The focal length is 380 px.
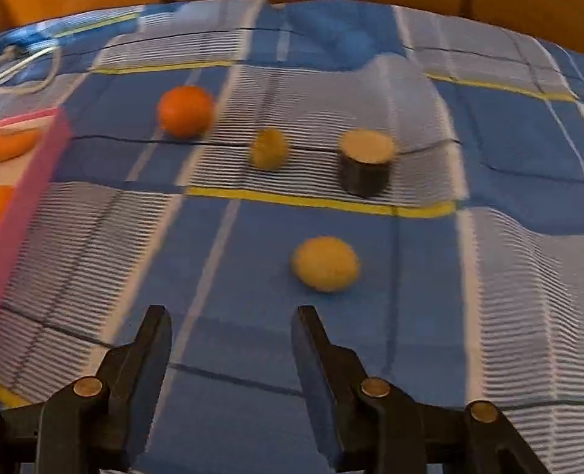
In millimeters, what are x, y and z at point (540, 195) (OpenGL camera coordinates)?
(170, 24, -214)

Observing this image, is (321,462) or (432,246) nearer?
(321,462)

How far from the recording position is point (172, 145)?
0.259 metres

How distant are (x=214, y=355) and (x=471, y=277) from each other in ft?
0.429

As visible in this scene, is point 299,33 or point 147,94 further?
point 299,33

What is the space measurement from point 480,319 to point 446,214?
0.210ft

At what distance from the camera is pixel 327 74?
11.87 inches

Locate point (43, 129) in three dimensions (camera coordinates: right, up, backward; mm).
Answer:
(-211, 92, -263)

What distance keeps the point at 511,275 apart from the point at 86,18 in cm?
57.2

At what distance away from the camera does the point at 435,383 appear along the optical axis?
0.488 ft

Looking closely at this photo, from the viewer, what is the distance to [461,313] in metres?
0.169

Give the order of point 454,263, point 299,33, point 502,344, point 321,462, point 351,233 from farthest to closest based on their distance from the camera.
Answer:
point 299,33, point 351,233, point 454,263, point 502,344, point 321,462

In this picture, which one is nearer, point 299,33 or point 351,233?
point 351,233

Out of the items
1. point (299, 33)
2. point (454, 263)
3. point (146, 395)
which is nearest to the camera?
point (146, 395)

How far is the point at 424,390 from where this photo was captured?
0.147 m

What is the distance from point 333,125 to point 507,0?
340 millimetres

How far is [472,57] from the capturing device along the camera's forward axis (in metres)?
0.307

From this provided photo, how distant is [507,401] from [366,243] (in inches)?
4.34

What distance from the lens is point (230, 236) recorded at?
20.6 centimetres

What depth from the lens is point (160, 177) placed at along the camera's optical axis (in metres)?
0.238

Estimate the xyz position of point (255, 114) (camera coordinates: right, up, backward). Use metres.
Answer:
(-0.026, 0.093, -0.274)

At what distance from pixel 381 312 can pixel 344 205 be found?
0.232 feet

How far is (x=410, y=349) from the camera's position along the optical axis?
16.0cm
